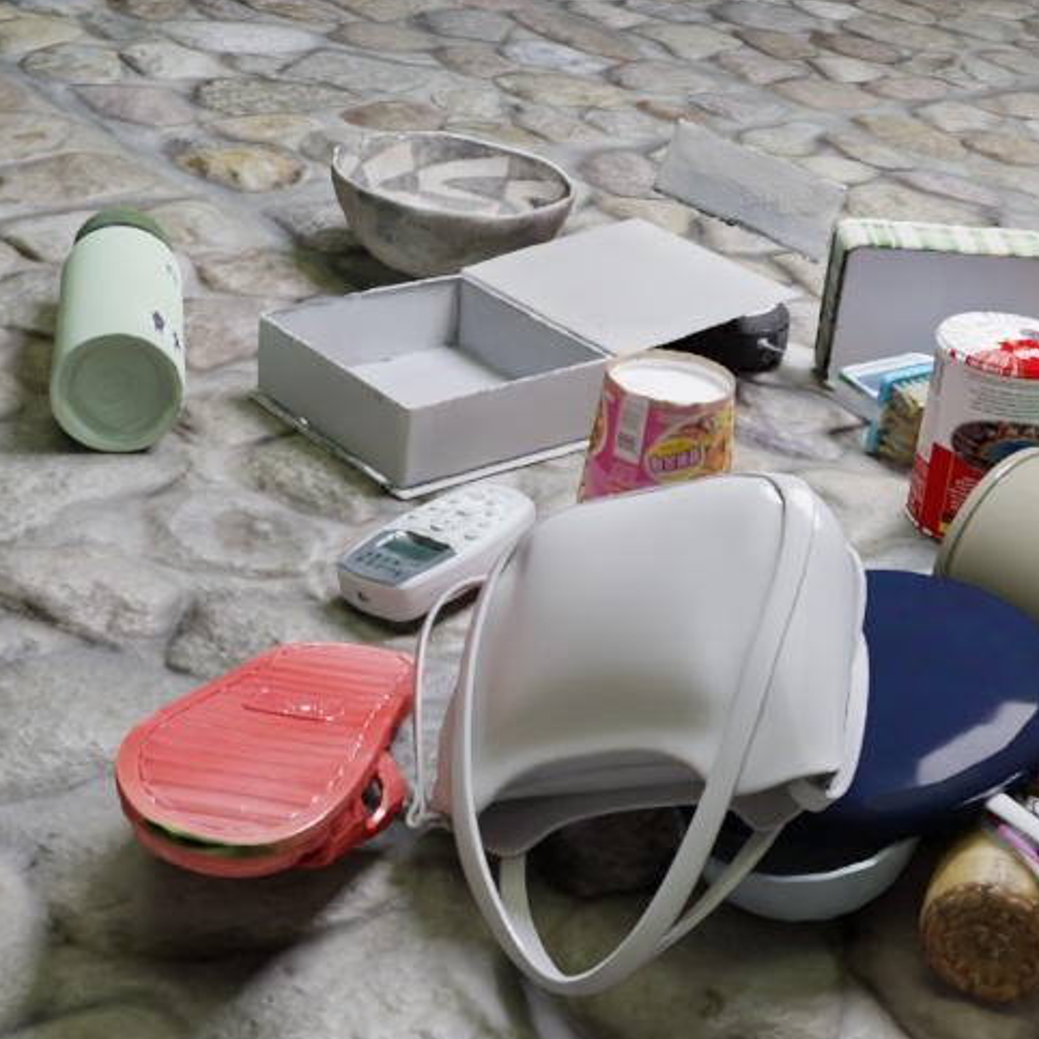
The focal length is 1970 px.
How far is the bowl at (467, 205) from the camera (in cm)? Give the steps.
Edges: (342, 212), (574, 185)
Physical size across the line of sight ≈ 16.9 cm
Apparent size = sqrt((574 - 342)^2 + (212 - 185)^2) = 234 px
Depth = focal length * physical size / apparent size = 1970 * 16.9 / 234 = 142.3 cm
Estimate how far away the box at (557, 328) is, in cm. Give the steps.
Edges: (288, 423), (837, 188)
Physical size across the line of sight ≈ 38.3 cm
Apparent size = sqrt((837 - 288)^2 + (423 - 188)^2) = 597 px
Depth = focal length * physical size / apparent size = 1970 * 38.3 / 597 = 126.4 cm
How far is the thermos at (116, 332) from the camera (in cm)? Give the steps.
Edges: (129, 210), (112, 453)
Physical size across the line of sight ≈ 15.0 cm
Apparent size = sqrt((129 - 112)^2 + (453 - 210)^2) = 244 px
Depth = focal length * physical size / apparent size = 1970 * 15.0 / 244 = 121.1 cm
